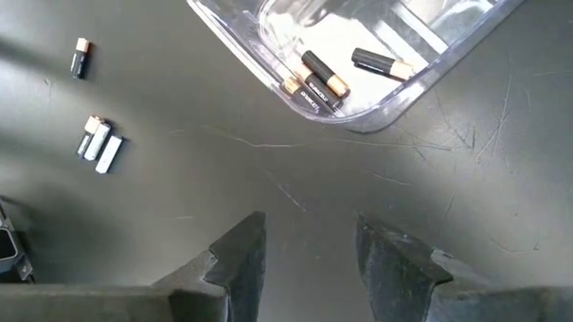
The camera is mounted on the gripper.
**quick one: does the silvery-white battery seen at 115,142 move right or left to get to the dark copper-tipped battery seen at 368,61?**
right

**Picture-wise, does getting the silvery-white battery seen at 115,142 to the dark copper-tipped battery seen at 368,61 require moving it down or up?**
up

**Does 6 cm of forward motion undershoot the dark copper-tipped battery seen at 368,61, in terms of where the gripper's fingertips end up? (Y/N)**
Y

